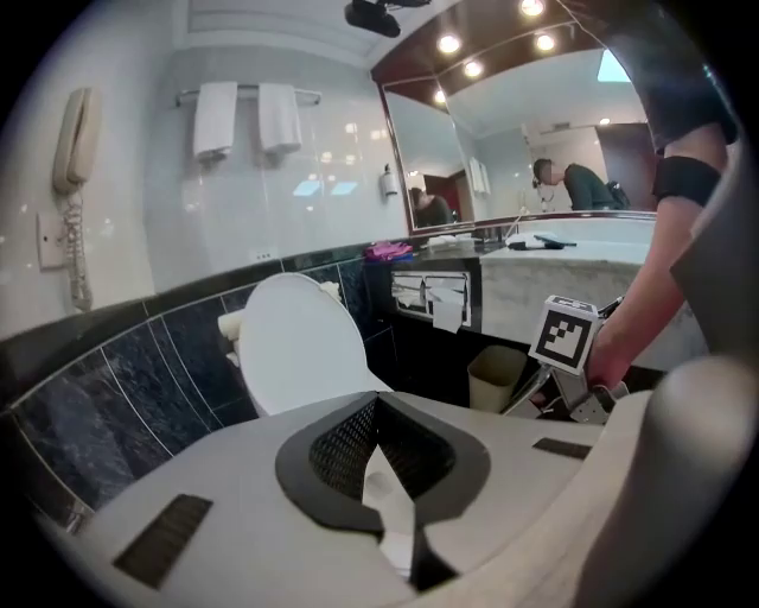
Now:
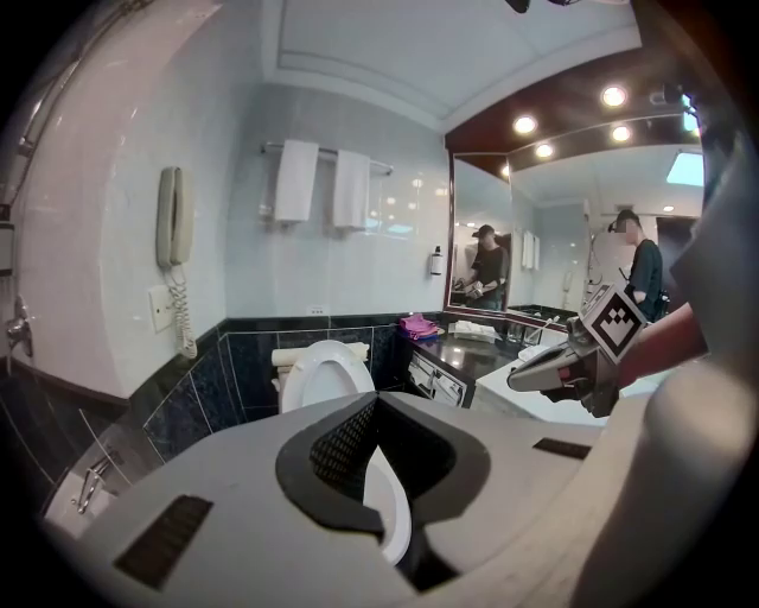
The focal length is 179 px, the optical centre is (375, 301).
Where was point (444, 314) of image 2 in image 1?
[411, 239]
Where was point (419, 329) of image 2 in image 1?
[390, 251]
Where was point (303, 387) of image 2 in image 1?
[263, 344]
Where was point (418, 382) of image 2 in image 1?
[407, 305]
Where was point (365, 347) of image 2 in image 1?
[335, 285]
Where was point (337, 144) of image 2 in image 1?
[257, 81]
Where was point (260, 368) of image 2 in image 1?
[213, 348]
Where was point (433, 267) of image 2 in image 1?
[387, 187]
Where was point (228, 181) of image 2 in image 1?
[145, 138]
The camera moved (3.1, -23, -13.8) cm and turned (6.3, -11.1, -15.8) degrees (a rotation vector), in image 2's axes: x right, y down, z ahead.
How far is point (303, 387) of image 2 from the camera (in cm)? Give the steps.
Match in image 1: (263, 344)
Lens distortion: too large to triangulate
Depth by eye ≈ 59.9 cm
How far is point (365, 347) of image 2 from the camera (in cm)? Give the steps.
Match in image 1: (335, 285)
Lens distortion: small
With the camera's turn undone = (335, 285) rotated by (-6.3, 11.1, 15.8) degrees = (373, 299)
Shift in y = 299 - 347 = -48 px
Pixels from centre = 299 - 301 = -2 px
Depth = (focal length * move down - pixels from centre * move ahead) / shift = (179 * (-23) - (-2) * (-13.8)) / (-48) = (-4117 - 27.6) / (-48) = -4144.6 / (-48) = 86.3 cm
